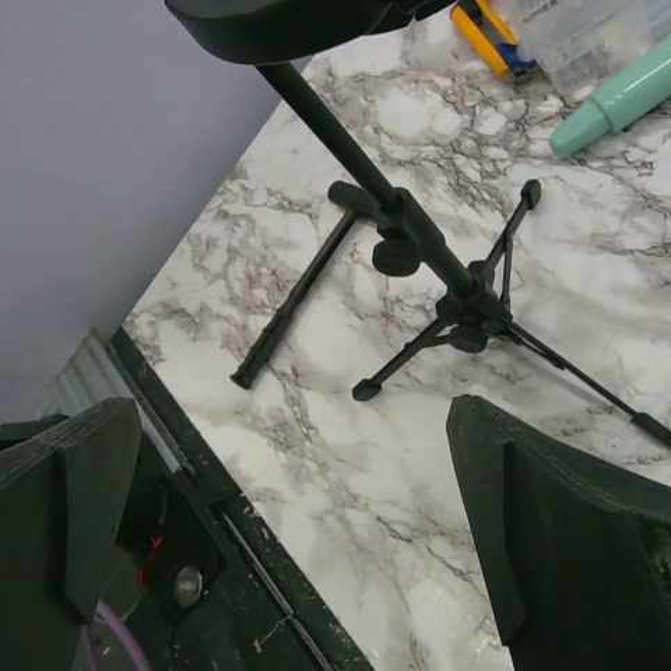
Prompt: Does aligning the hand with the small tripod involve moving right? Write 1 for yes and 0 for no.
Response: 1

Prompt: Given the gripper's current pointing direction, how far ahead of the fingertips is the small tripod? Reply in plain English.
Response: In the pointing direction, the distance still to close between the jaws and the small tripod is 12.9cm.

